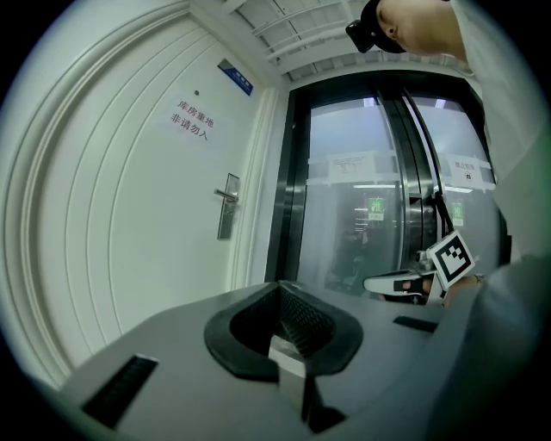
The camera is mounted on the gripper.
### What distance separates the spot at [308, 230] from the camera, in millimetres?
908 millimetres

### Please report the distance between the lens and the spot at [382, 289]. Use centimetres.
17.3 centimetres

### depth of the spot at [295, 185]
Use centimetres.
100.0 centimetres

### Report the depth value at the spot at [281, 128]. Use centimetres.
95.2 centimetres

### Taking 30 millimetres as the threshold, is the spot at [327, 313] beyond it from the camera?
yes

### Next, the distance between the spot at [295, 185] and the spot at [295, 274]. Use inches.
26.6 inches

